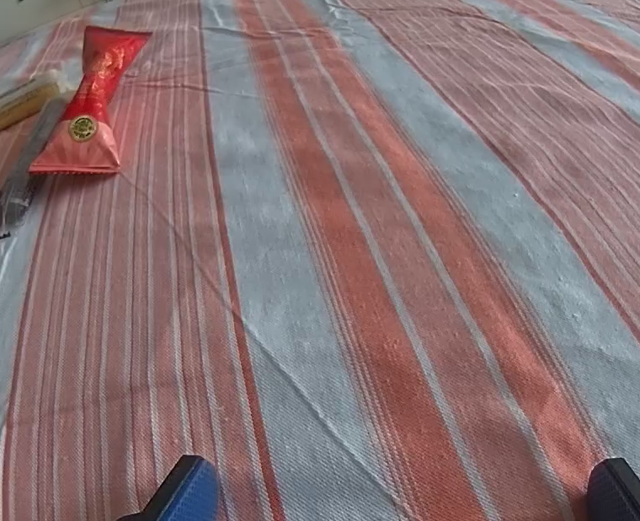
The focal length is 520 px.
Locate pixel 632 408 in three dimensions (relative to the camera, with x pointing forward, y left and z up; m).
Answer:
(0.116, -0.083, -0.038)

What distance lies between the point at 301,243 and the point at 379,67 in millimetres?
140

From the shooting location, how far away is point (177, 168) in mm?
222

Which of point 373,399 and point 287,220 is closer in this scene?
point 373,399

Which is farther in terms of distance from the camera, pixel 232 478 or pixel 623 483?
pixel 232 478

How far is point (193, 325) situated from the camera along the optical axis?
156 mm

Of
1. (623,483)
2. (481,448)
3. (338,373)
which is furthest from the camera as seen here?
(338,373)

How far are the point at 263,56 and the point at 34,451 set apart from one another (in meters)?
0.25

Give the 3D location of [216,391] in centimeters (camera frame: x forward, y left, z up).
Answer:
(13.9, 2.9, -3.5)

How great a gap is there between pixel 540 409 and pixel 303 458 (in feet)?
0.20

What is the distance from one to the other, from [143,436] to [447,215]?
0.12 meters

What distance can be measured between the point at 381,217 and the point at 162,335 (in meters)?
0.08

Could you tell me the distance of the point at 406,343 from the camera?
141 mm

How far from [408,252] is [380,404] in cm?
5.6

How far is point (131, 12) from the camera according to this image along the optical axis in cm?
44.1

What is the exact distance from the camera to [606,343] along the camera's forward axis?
13.2 centimetres

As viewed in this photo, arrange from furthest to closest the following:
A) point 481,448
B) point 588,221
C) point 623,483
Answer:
1. point 588,221
2. point 481,448
3. point 623,483

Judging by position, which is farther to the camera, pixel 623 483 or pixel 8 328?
pixel 8 328

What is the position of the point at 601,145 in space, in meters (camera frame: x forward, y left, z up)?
(0.201, -0.121, 0.054)

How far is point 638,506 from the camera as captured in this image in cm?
7.5

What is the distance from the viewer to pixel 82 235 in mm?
199

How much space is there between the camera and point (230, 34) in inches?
13.30

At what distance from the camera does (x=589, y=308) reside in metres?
0.14
